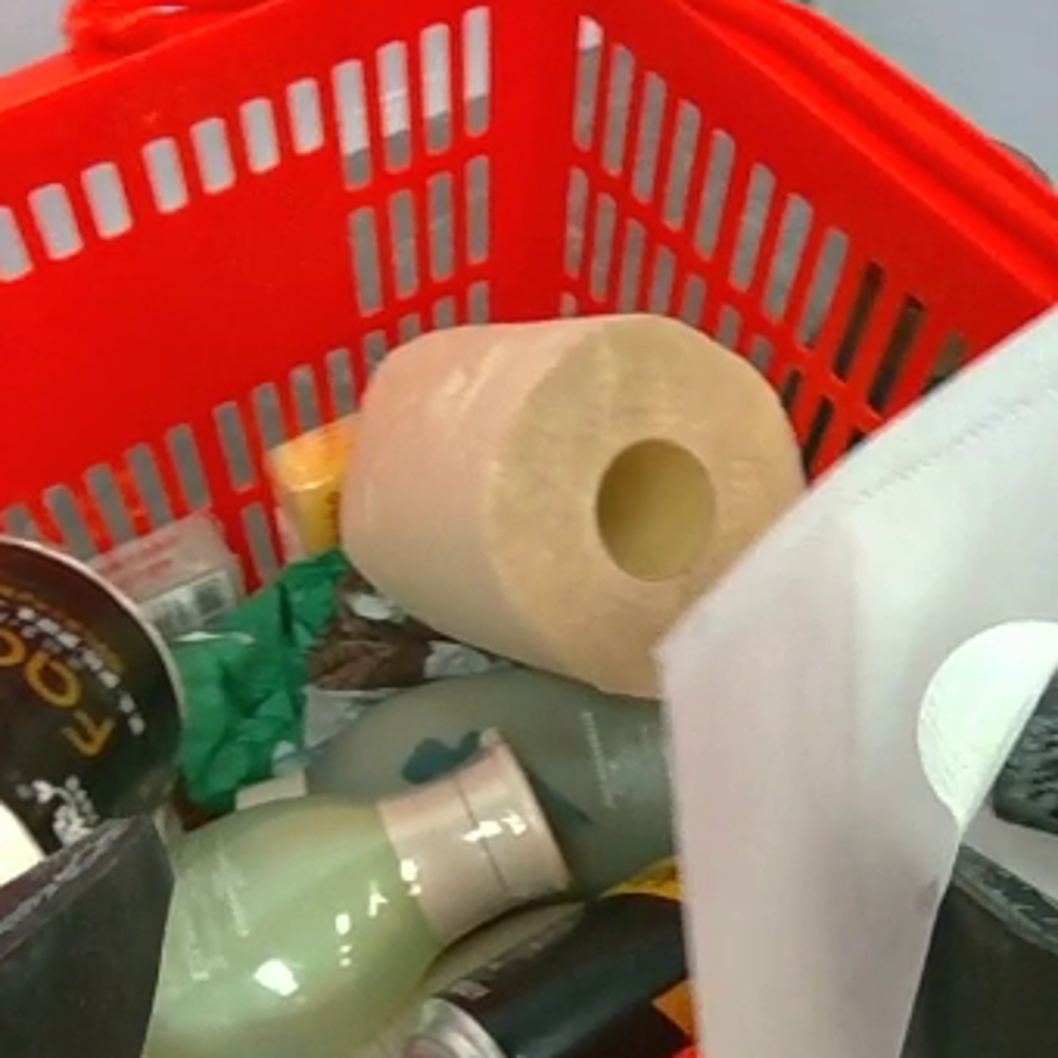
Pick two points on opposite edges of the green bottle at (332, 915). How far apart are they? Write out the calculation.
Actual size ≈ 7.3 cm
Edge pixels: (276, 799), (385, 1026)
Size in the image = √((385 − 276)² + (1026 − 799)²) = 252 px
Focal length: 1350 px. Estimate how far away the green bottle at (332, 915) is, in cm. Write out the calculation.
Distance = focal length × actual size ÷ size in the image = 1350 × 7.3 ÷ 252 = 39.1 cm
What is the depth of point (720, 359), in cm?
39.3
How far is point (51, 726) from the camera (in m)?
0.331
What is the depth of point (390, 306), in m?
0.468
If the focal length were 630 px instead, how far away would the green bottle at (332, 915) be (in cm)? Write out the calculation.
Distance = focal length × actual size ÷ size in the image = 630 × 7.3 ÷ 252 = 18.2 cm
